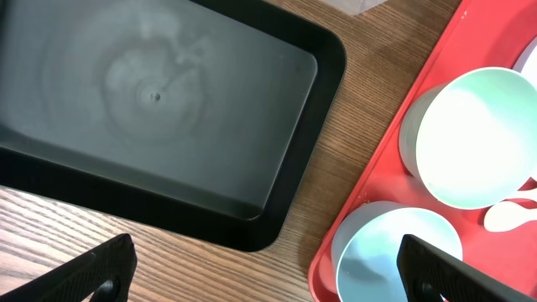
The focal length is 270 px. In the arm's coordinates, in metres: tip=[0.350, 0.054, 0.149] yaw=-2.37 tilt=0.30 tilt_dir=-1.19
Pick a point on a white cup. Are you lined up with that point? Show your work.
White cup: pixel (468, 133)
Going straight down, the gripper lands at: (247, 157)
Error right in the picture ≈ 0.217 m
Error up in the picture ≈ 0.023 m
Picture right, in the arm's axes = (cos(yaw), sin(yaw)) = (cos(-2.37), sin(-2.37)) = (-0.717, -0.697)
Picture up, in the arm's axes = (-sin(yaw), cos(yaw)) = (0.697, -0.717)
Move = error right × picture right + error up × picture up = 0.217 × (-0.717, -0.697) + 0.023 × (0.697, -0.717) = (-0.140, -0.168) m
Goal = tip + move = (0.350, 0.054) + (-0.140, -0.168) = (0.210, -0.114) m
Distance to move = √((-0.140)² + (-0.168)²) = 0.219 m
Lined up (within 0.02 m)? 0.219 ≥ 0.02, so no
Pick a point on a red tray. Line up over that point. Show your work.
Red tray: pixel (491, 30)
Going straight down, the gripper lands at: (247, 157)
Error right in the picture ≈ 0.230 m
Error up in the picture ≈ 0.120 m
Picture right, in the arm's axes = (cos(yaw), sin(yaw)) = (cos(-2.37), sin(-2.37)) = (-0.717, -0.697)
Picture up, in the arm's axes = (-sin(yaw), cos(yaw)) = (0.697, -0.717)
Move = error right × picture right + error up × picture up = 0.230 × (-0.717, -0.697) + 0.120 × (0.697, -0.717) = (-0.081, -0.246) m
Goal = tip + move = (0.350, 0.054) + (-0.081, -0.246) = (0.269, -0.192) m
Distance to move = √((-0.081)² + (-0.246)²) = 0.259 m
Lined up already (within 0.02 m)? 0.259 ≥ 0.02, so no
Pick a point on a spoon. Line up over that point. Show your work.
Spoon: pixel (508, 215)
Going straight down, the gripper lands at: (247, 157)
Error right in the picture ≈ 0.279 m
Error up in the picture ≈ -0.065 m
Picture right, in the arm's axes = (cos(yaw), sin(yaw)) = (cos(-2.37), sin(-2.37)) = (-0.717, -0.697)
Picture up, in the arm's axes = (-sin(yaw), cos(yaw)) = (0.697, -0.717)
Move = error right × picture right + error up × picture up = 0.279 × (-0.717, -0.697) + (-0.065) × (0.697, -0.717) = (-0.245, -0.148) m
Goal = tip + move = (0.350, 0.054) + (-0.245, -0.148) = (0.105, -0.094) m
Distance to move = √((-0.245)² + (-0.148)²) = 0.286 m
Lined up already (within 0.02 m)? 0.286 ≥ 0.02, so no
